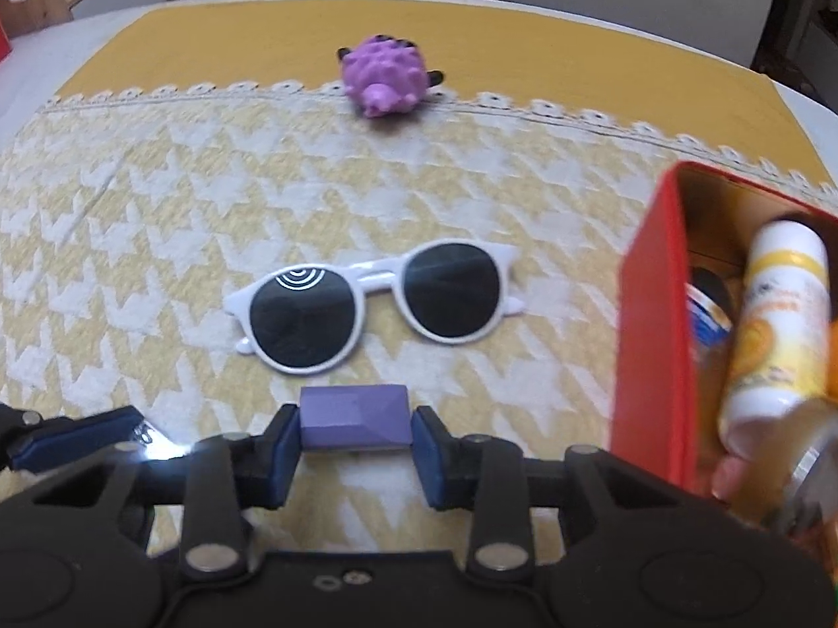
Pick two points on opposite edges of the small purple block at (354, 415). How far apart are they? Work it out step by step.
Actual size ≈ 1.9 cm
Edge pixels: (354, 385), (355, 450)
Size in the image = sqrt((355 - 354)^2 + (450 - 385)^2) = 65 px
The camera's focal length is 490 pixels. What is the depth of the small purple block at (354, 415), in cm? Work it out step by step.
Depth = focal length * actual size / size in the image = 490 * 1.9 / 65 = 14.3 cm
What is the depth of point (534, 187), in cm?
24.7
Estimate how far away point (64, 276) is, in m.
0.24
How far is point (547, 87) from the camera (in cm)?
29.8
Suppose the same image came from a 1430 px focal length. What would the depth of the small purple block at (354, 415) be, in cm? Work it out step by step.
Depth = focal length * actual size / size in the image = 1430 * 1.9 / 65 = 41.8 cm
